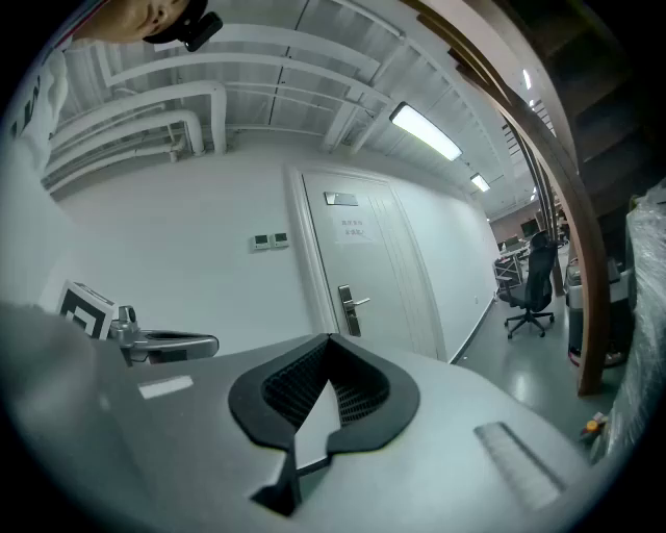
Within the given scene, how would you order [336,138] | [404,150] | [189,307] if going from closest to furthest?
[189,307], [336,138], [404,150]

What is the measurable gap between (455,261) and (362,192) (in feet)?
4.645

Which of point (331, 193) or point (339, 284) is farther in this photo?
point (331, 193)

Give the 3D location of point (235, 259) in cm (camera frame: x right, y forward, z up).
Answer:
(-50.7, 74.0, 1.7)

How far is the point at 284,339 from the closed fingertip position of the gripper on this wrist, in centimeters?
75.4

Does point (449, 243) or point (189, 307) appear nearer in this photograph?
point (189, 307)

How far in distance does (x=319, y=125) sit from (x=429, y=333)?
6.748 feet

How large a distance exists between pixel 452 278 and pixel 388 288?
3.350 ft

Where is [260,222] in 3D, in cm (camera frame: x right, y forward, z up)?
(-41.8, 84.2, 23.4)

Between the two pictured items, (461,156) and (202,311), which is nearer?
(202,311)

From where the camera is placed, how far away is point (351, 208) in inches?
44.85

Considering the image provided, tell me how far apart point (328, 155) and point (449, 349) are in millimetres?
2136

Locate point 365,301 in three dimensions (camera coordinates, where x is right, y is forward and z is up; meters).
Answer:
(0.201, 0.952, -0.238)

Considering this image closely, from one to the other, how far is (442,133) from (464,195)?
94.87 inches

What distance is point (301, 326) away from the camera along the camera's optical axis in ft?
2.586

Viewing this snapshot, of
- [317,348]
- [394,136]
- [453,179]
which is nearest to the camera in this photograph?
[317,348]

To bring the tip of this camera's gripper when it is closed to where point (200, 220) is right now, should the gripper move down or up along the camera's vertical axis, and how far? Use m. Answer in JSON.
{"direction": "up", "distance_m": 0.290}

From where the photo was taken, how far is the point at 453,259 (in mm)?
1616

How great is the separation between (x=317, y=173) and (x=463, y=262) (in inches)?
81.08

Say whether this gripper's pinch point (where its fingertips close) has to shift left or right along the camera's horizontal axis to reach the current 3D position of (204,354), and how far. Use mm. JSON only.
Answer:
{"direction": "left", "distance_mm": 150}

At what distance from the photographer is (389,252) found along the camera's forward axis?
1.177 metres

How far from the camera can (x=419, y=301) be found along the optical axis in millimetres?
1183

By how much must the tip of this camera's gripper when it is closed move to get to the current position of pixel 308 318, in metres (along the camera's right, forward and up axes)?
(-0.127, 0.709, -0.243)

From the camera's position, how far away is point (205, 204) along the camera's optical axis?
2.391ft

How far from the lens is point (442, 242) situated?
160.3 cm

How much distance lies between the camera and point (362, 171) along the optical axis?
4.311ft

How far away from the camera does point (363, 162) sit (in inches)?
54.79
